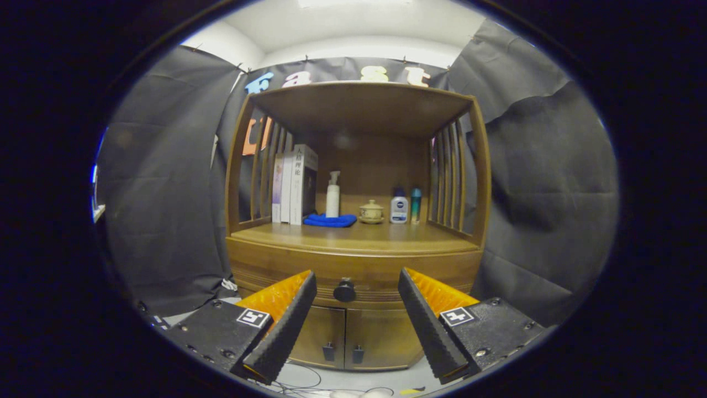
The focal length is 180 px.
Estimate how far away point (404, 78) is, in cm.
105.2
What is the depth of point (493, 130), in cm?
70.0
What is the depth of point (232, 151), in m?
0.309
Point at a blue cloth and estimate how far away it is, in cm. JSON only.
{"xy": [339, 221], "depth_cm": 54.8}
